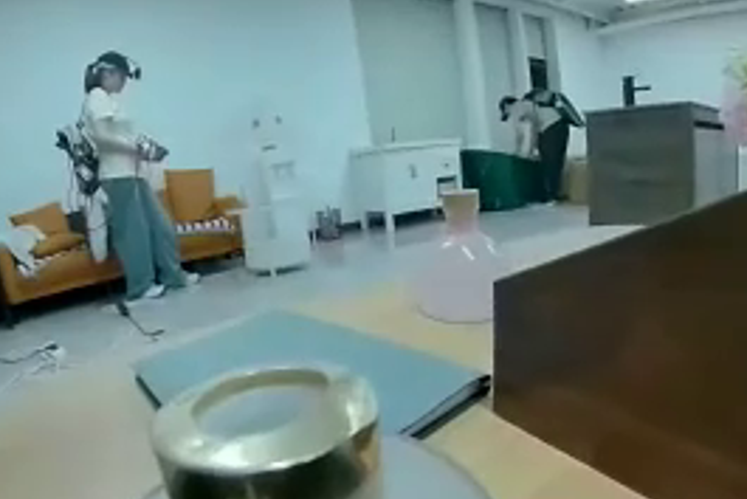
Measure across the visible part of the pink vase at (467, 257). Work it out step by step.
True size: about 5.5 cm
Endpoints: (433, 249), (502, 266)
Apparent size = sqrt((502 - 433)^2 + (266 - 249)^2) = 71 px
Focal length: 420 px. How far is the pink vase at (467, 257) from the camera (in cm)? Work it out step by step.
Depth = focal length * true size / apparent size = 420 * 5.5 / 71 = 32.5 cm
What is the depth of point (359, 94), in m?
4.074
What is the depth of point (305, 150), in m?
3.922
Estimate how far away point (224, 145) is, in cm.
357.0
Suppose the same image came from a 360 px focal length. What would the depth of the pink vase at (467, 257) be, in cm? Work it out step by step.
Depth = focal length * true size / apparent size = 360 * 5.5 / 71 = 27.9 cm
